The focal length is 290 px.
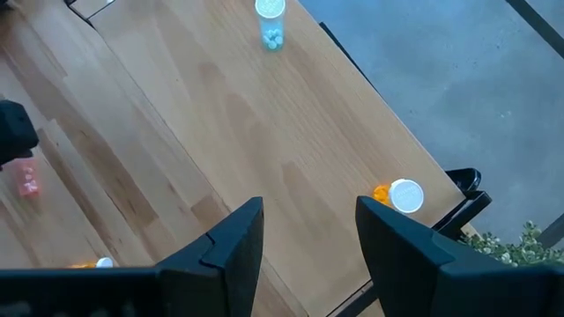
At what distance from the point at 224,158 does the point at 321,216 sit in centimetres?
11.5

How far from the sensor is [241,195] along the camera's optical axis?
0.289 meters

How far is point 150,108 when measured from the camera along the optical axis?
17.86 inches

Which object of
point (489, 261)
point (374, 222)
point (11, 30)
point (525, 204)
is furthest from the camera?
point (525, 204)

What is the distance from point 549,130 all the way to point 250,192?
5.248ft

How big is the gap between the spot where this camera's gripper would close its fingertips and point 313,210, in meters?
0.184

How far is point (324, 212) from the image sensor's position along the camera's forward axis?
0.289 m

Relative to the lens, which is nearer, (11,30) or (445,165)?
(11,30)

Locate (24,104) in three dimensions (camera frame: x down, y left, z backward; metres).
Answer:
(-0.087, 0.418, -0.451)

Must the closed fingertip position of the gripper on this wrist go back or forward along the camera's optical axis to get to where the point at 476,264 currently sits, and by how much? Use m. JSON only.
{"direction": "back", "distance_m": 0.050}

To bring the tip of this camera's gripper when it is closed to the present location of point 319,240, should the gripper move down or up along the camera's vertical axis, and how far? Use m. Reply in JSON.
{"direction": "down", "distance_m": 0.062}

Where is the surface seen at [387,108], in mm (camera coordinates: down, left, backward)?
(-54, -105, -303)

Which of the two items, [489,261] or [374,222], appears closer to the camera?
[489,261]

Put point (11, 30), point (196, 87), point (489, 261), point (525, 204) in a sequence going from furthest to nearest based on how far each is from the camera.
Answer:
point (525, 204)
point (11, 30)
point (196, 87)
point (489, 261)

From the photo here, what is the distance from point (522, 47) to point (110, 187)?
1754 mm

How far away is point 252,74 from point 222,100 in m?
0.042

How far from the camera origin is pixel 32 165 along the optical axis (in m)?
0.439

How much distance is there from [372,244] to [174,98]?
0.895 feet

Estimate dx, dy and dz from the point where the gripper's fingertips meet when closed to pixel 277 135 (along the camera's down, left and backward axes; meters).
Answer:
(-0.044, 0.021, -0.190)

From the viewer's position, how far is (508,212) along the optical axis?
1243 mm

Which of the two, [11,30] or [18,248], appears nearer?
[18,248]

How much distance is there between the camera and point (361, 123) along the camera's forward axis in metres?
0.302

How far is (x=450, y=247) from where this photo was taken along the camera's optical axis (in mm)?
67

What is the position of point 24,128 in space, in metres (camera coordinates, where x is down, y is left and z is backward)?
(-0.037, 0.313, -0.337)

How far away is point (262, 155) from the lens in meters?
0.296

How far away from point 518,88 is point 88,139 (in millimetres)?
1665

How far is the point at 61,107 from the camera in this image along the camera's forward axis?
452 millimetres
